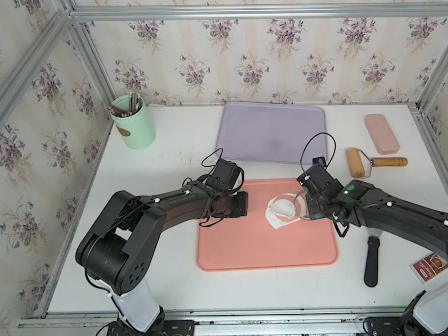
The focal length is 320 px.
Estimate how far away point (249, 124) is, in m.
1.173
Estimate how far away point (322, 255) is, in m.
0.868
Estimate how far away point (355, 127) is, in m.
1.166
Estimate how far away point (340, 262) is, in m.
0.861
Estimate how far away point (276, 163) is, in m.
1.035
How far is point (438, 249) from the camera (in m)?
0.491
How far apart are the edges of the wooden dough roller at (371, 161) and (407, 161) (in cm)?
11.3
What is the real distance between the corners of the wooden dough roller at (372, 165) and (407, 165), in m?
0.113
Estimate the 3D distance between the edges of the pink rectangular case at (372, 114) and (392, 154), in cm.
17.3
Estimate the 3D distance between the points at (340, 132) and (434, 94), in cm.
39.6
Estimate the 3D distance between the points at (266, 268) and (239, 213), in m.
0.160
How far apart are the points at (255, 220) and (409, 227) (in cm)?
48.4
